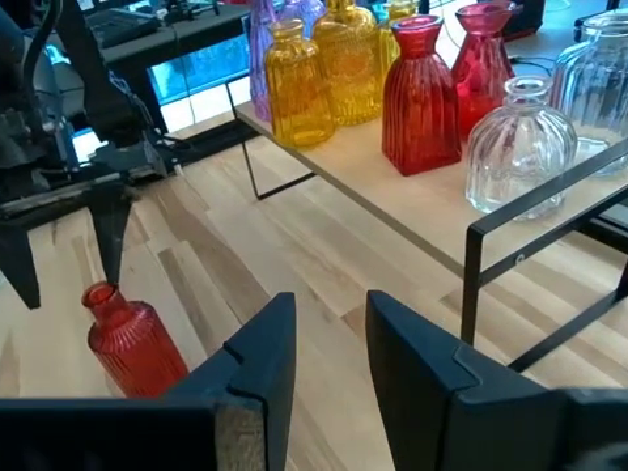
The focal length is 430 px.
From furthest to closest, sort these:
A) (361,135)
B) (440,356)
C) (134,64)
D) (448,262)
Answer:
(134,64)
(361,135)
(448,262)
(440,356)

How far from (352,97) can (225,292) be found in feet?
0.84

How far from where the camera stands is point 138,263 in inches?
22.16

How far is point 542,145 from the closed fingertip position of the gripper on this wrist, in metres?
0.22

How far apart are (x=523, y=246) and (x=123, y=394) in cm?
37.2

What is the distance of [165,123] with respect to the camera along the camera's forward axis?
1022 millimetres

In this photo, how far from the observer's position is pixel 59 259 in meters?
0.60

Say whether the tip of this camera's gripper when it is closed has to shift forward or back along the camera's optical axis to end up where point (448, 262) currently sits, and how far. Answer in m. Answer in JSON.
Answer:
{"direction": "forward", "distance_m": 0.168}

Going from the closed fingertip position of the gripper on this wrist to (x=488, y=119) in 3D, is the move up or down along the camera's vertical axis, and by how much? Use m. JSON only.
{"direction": "up", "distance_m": 0.098}

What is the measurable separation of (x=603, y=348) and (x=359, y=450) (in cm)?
22.4

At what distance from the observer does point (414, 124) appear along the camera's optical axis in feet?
1.10

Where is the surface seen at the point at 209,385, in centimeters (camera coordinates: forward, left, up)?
(6.0, 1.5, -2.2)

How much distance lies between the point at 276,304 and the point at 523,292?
0.40 m

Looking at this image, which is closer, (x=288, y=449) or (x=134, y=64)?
(x=288, y=449)

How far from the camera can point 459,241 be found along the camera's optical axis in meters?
0.28

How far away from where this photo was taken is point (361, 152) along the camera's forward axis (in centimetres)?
40.0

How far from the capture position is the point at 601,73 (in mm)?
274

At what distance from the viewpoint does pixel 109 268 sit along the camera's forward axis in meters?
0.32

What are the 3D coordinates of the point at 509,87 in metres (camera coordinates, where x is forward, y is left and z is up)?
(0.283, -0.127, 0.097)

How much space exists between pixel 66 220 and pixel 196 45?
0.65 meters

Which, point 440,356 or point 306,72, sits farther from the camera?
point 306,72

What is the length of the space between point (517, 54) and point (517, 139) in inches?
131.54

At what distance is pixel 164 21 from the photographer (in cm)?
111.5

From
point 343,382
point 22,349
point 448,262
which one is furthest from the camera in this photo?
point 22,349

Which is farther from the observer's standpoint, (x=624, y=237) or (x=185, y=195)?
(x=185, y=195)

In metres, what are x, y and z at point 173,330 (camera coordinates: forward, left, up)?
(0.458, 0.155, -0.104)

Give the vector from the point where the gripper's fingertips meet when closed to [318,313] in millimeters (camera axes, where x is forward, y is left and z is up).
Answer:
(339, 0, -63)
